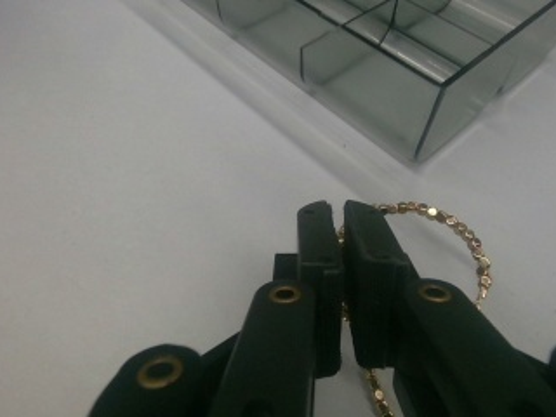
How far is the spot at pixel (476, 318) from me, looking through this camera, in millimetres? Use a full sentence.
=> The picture puts the spot at pixel (476, 318) at a depth of 59 millimetres.
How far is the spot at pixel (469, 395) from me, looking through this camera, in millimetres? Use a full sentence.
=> The picture puts the spot at pixel (469, 395) at a depth of 45 millimetres.
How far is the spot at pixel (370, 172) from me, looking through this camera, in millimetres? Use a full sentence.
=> The picture puts the spot at pixel (370, 172) at a depth of 149 millimetres.
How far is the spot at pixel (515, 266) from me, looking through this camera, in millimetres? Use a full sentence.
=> The picture puts the spot at pixel (515, 266) at a depth of 126 millimetres.
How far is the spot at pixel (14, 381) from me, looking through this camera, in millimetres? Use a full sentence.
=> The picture puts the spot at pixel (14, 381) at a depth of 110 millimetres.
